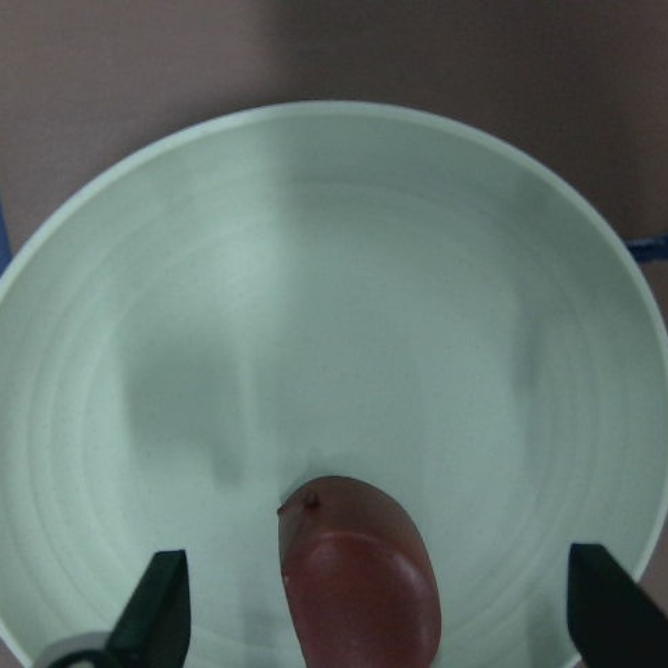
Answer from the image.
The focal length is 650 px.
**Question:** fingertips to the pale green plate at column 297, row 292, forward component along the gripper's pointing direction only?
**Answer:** 3.1 cm ahead.

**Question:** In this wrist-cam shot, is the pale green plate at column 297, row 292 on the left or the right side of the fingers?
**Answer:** My answer: left.

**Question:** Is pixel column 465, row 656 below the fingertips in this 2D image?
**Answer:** Yes.

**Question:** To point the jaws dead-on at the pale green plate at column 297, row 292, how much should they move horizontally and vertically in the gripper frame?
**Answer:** Move 2.0 cm left and 6.7 cm up.

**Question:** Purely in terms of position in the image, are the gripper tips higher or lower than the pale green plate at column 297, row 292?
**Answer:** The gripper tips are lower in the image.

